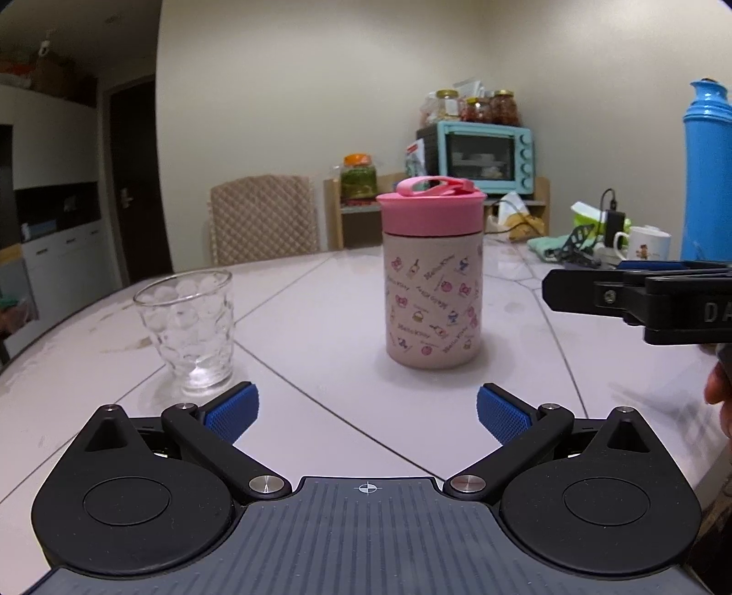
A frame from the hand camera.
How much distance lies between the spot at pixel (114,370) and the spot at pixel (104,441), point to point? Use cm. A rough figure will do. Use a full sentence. The distance from the spot at pixel (114,370) to the spot at pixel (104,441) is 29 cm.
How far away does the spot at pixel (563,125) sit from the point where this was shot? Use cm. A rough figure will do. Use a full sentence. The spot at pixel (563,125) sits 102 cm from the camera.
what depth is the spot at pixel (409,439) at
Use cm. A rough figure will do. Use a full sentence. In this image, the depth of the spot at pixel (409,439) is roughly 20 cm.
